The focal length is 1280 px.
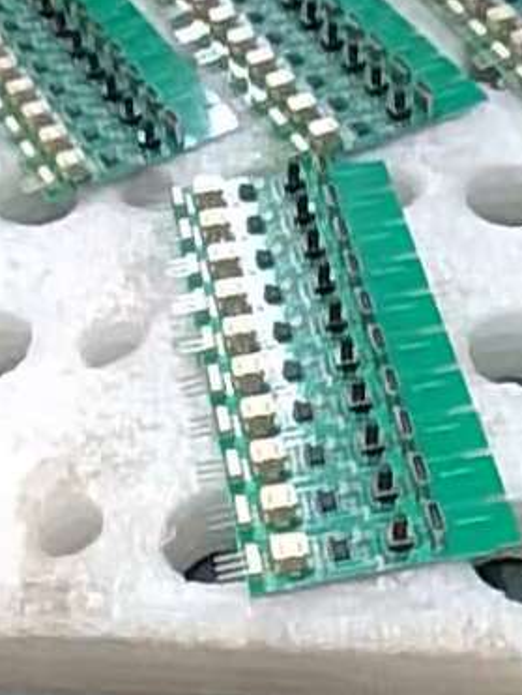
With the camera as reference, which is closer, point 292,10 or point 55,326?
point 55,326

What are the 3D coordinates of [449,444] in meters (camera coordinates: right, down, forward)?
(0.045, 0.023, 0.303)

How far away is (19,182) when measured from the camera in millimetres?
382

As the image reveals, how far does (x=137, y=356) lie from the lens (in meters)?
0.332

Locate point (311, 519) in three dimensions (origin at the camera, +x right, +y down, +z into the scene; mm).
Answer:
(11, 39, 288)

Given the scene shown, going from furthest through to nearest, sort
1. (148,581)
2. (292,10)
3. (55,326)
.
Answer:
1. (292,10)
2. (55,326)
3. (148,581)

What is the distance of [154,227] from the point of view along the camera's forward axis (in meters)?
0.365

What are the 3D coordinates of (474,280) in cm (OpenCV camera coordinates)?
(5.6, -1.7, 34.2)

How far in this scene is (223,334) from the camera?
327 millimetres

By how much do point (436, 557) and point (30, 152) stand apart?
0.185 meters

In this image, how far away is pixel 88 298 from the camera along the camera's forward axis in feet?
1.151

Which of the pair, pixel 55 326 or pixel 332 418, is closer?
pixel 332 418

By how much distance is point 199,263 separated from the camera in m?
0.348

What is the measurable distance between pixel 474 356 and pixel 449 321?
15mm

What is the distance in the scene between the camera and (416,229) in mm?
363

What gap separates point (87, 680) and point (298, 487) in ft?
0.217

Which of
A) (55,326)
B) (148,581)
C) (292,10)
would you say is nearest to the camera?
(148,581)

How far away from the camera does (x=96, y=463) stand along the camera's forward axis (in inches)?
12.23

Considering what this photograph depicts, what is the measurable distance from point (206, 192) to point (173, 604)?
0.443ft

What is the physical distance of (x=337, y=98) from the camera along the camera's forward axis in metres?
0.396

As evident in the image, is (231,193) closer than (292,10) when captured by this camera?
Yes

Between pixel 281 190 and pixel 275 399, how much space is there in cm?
7.8

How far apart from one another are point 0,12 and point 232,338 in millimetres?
184
